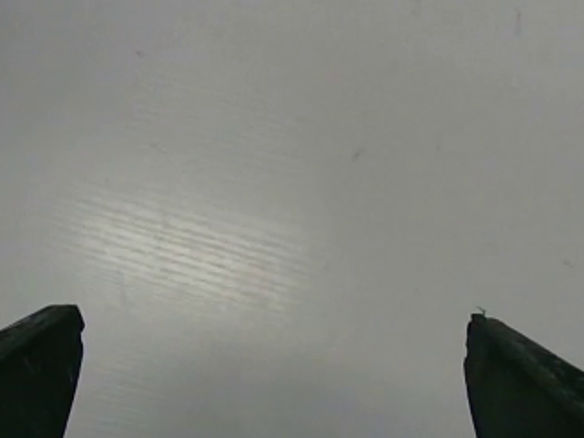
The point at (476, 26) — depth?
43.6 cm.
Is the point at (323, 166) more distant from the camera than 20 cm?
Yes.
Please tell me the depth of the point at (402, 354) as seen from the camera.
40.4 cm.
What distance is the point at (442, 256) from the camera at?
41.4 cm.
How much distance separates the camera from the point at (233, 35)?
42.3 cm.
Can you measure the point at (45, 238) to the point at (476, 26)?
28.5 cm.
